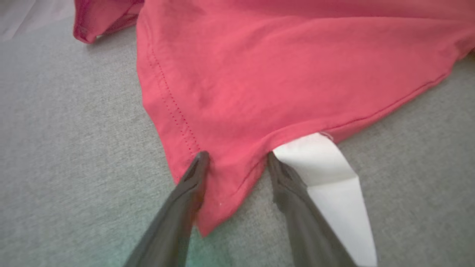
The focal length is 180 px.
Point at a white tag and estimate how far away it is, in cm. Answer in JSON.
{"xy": [310, 154], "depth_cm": 9.4}
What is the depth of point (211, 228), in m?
0.086
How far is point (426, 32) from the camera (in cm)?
12.1
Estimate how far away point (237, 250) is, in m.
0.083
